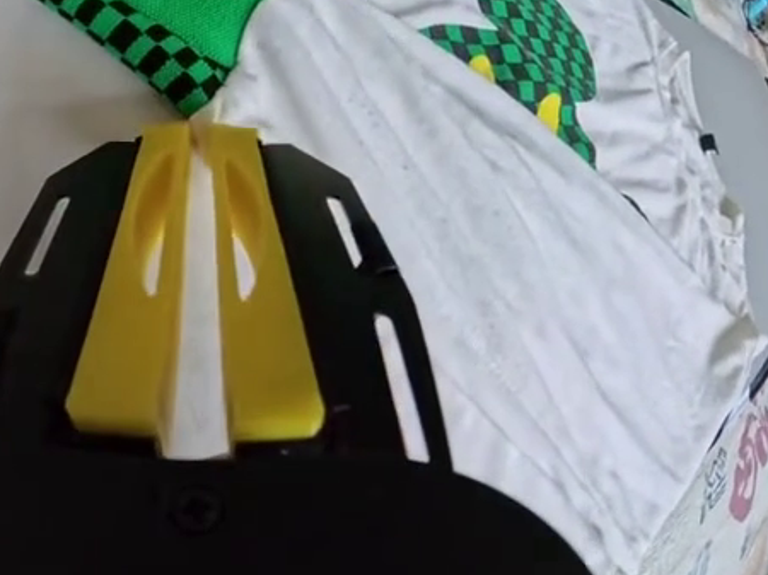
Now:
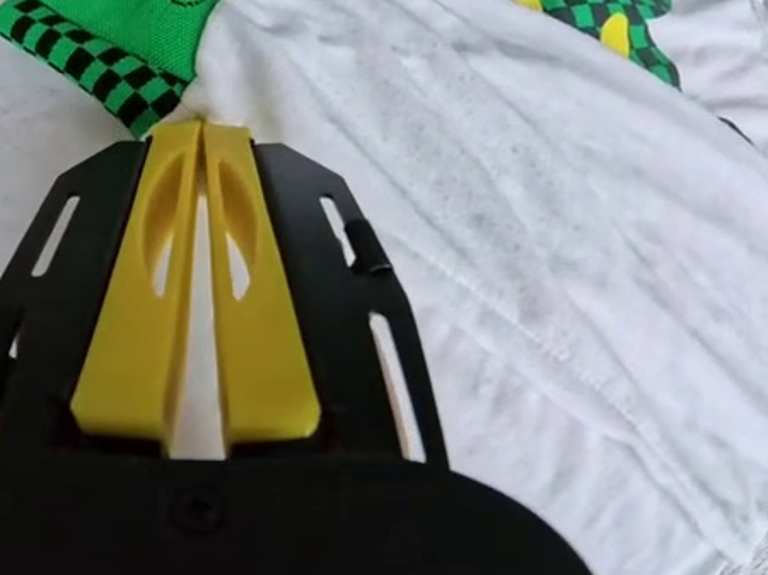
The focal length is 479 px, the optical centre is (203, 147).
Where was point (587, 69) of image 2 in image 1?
[527, 139]
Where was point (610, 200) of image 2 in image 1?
[539, 255]
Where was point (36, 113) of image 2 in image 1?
[22, 101]
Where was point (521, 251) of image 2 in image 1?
[470, 293]
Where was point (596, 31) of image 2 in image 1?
[535, 106]
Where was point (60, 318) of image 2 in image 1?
on the gripper
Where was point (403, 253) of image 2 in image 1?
hidden
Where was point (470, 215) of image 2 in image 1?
[431, 258]
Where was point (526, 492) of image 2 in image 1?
hidden
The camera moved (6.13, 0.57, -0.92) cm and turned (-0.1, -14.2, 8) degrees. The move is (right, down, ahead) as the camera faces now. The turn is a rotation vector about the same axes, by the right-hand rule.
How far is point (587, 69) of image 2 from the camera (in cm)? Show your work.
Match in image 1: (527, 139)
Lens distortion: too large to triangulate
Depth by eye ≈ 26.1 cm
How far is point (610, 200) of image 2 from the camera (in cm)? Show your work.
Match in image 1: (539, 255)
Lens distortion: too large to triangulate
Depth by eye ≈ 22.2 cm
